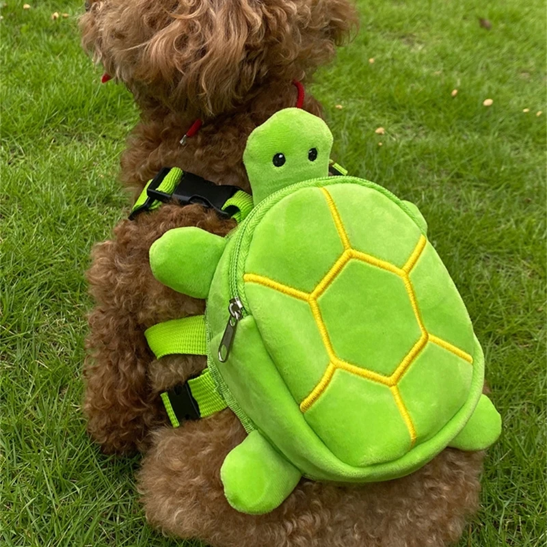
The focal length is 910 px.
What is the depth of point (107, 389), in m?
0.624
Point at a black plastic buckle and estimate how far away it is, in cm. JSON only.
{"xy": [196, 193], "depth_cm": 56.9}
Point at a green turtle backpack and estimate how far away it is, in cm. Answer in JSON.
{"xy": [327, 325], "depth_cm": 48.7}
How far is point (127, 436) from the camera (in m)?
0.641
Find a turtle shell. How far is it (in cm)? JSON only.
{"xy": [359, 320], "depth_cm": 48.9}
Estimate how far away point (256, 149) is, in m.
0.522
